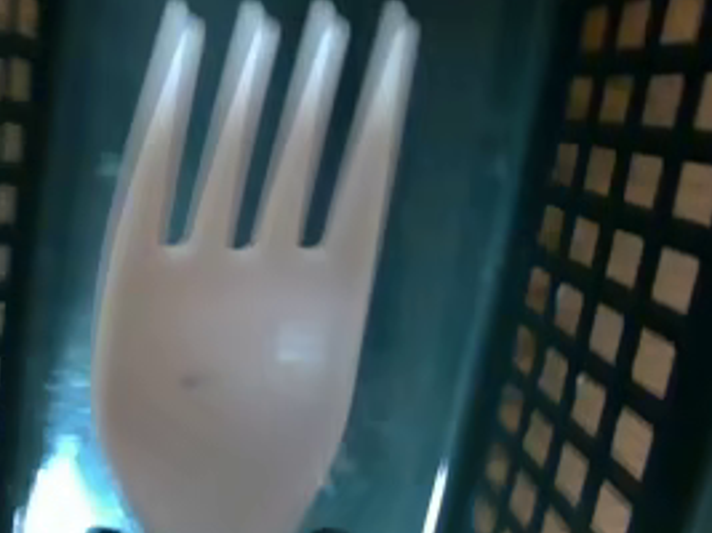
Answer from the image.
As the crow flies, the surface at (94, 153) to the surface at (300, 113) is 4.5 centimetres.
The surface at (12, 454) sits 19.1 centimetres from the camera.
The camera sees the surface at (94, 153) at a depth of 18.4 centimetres.
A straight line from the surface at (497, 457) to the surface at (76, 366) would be 9.5 centimetres long.
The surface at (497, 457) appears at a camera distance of 18.8 centimetres.
